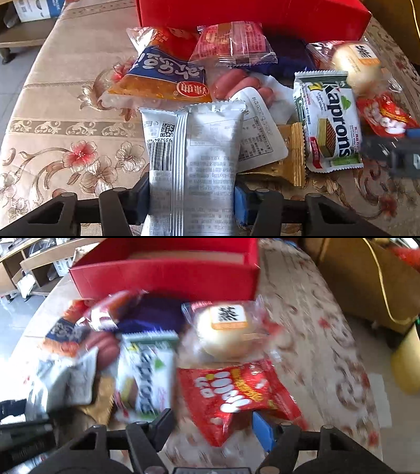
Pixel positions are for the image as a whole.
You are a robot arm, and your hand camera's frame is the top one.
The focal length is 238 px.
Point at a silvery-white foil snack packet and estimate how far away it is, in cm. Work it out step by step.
Location: (193, 174)
Edge pixels: (149, 172), (236, 173)
Apparent size = sqrt((236 - 149)^2 + (173 - 172)^2) = 87 px
Real size: about 4.9 cm
Depth = focal length * real size / apparent size = 238 * 4.9 / 87 = 13.4 cm
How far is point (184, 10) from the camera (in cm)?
23.9
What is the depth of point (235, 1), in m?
0.23
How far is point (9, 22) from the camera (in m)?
0.57
